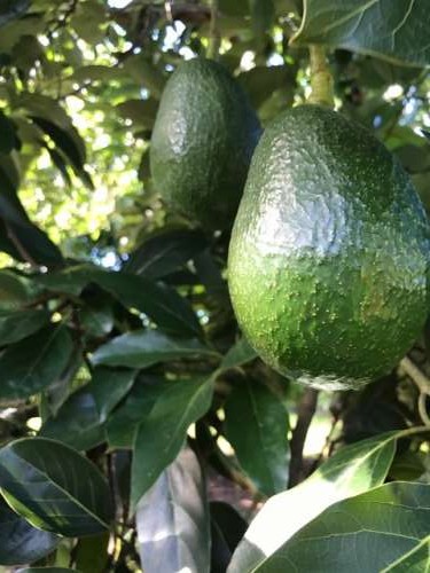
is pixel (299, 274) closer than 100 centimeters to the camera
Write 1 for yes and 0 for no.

1

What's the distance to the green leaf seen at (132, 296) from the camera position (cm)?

79.1 centimeters.

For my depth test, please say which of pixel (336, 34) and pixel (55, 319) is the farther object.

Pixel (55, 319).

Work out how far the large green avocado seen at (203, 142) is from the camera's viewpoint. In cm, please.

75.8 centimeters.

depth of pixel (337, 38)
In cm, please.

54.5 centimeters.

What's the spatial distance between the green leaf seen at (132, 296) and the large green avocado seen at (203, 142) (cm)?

11.4 centimeters.

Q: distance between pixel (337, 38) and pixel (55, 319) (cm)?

36.2 centimeters.

